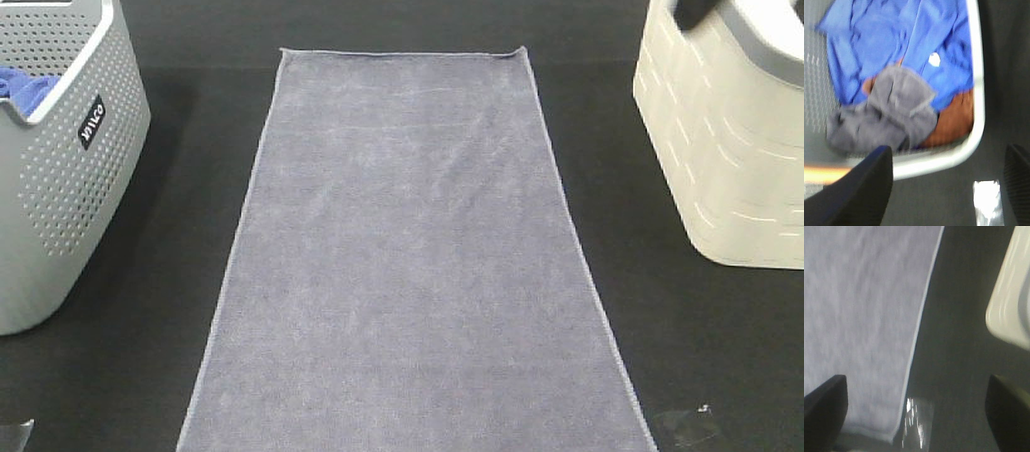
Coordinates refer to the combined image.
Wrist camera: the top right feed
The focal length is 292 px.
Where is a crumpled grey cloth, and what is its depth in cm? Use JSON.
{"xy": [891, 110], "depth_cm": 41.5}
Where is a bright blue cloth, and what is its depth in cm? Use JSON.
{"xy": [915, 37], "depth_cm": 41.3}
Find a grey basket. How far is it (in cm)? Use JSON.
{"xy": [975, 125], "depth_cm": 27.2}
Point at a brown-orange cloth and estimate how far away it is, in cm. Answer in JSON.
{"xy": [951, 119], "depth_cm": 41.3}
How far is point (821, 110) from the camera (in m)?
0.415
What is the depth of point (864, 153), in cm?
39.8
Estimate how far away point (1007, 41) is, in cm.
44.2
